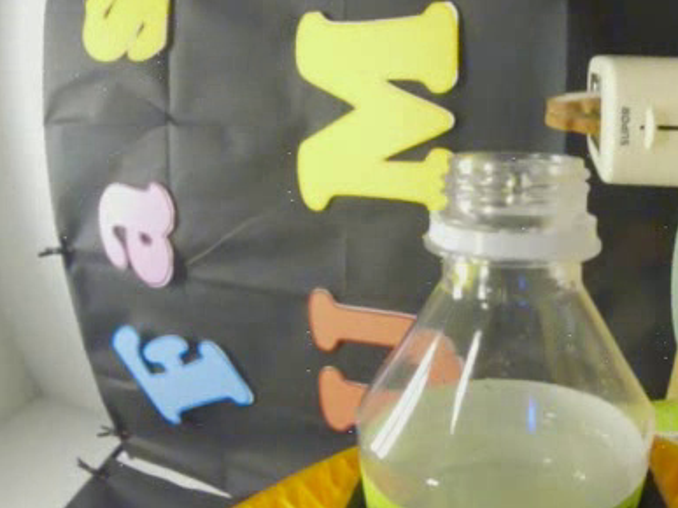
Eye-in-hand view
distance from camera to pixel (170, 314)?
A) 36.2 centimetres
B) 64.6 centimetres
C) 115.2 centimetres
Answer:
C
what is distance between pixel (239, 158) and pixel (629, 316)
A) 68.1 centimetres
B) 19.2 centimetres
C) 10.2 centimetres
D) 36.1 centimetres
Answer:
A
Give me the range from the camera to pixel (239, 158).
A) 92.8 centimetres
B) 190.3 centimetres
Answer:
A
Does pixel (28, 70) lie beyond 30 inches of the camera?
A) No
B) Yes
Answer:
B
